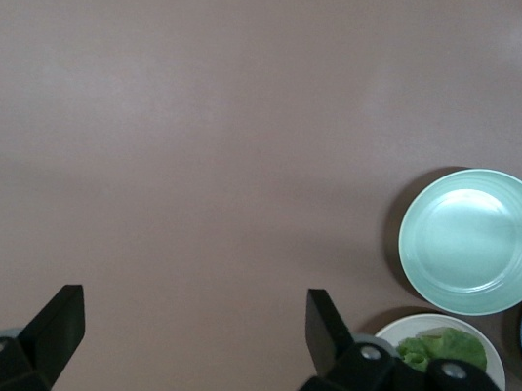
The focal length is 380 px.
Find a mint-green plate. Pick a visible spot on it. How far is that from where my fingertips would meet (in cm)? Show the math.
Where the fingertips would meet: at (195, 306), depth: about 16.4 cm
Mint-green plate: at (464, 227), depth: about 51.2 cm
Ahead = object depth - fingertip depth = 51.2 - 16.4 = 34.8 cm
Right of the fingertips: about 34.5 cm
Down from the fingertips: about 2.5 cm
Straight-line distance = sqrt(ahead^2 + right^2 + down^2) = sqrt(34.8^2 + 34.5^2 + 2.5^2) = 49.1 cm
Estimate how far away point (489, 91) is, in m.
0.51
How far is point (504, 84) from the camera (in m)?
0.51
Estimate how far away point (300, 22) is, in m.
0.52
